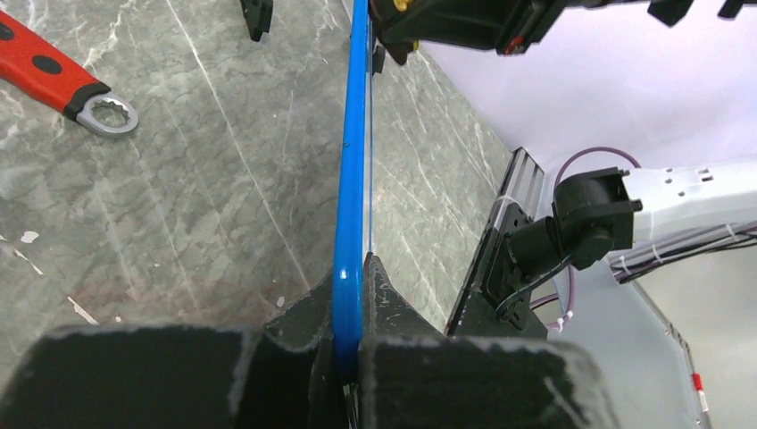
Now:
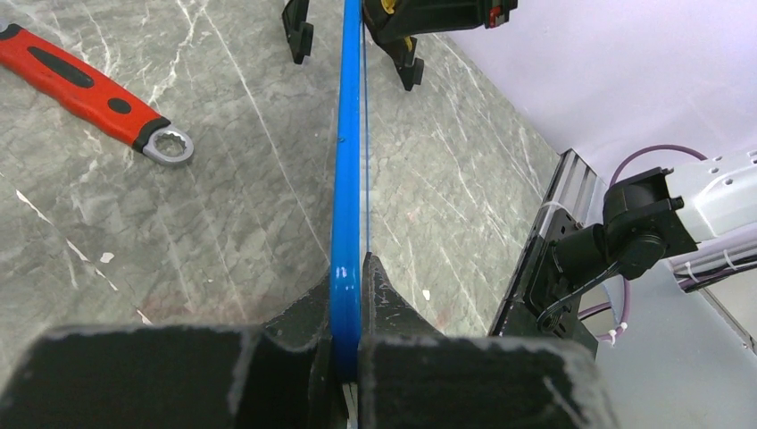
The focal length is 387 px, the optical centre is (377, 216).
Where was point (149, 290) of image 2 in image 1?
[83, 275]
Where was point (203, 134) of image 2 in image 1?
[148, 105]
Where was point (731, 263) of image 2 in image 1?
[658, 256]
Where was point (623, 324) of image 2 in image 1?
[569, 313]
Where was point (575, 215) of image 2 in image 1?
[526, 209]
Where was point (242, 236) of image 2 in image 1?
[193, 218]
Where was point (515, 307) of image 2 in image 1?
[473, 297]
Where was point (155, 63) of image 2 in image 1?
[92, 22]
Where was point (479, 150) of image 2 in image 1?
[438, 143]
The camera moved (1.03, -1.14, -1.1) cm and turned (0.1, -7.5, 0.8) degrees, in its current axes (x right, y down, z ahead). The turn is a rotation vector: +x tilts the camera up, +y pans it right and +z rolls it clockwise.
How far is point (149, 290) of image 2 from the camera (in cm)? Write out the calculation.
Same point in image 1: (83, 275)
Lens distortion: small
Corrected for the turn = (83, 275) rotated by (-0.1, 7.5, -0.8) degrees = (157, 274)
Shift in y = 274 - 290 = -16 px
Pixels from centre = 274 - 216 = 58 px
Depth = (focal length * move down - pixels from centre * move ahead) / shift = (387 * (-1.14) - 58 * (-1.1)) / (-16) = (-441.18 - (-63.8)) / (-16) = -377.38 / (-16) = 23.6 cm
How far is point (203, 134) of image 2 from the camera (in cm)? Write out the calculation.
Same point in image 1: (148, 105)
Lens distortion: small
Corrected for the turn = (148, 105) rotated by (-0.1, 7.5, -0.8) degrees = (211, 116)
Shift in y = 116 - 134 = -18 px
Pixels from centre = 116 - 216 = -100 px
Depth = (focal length * move down - pixels from centre * move ahead) / shift = (387 * (-1.14) - (-100) * (-1.1)) / (-18) = (-441.18 - 110) / (-18) = -551.18 / (-18) = 30.6 cm
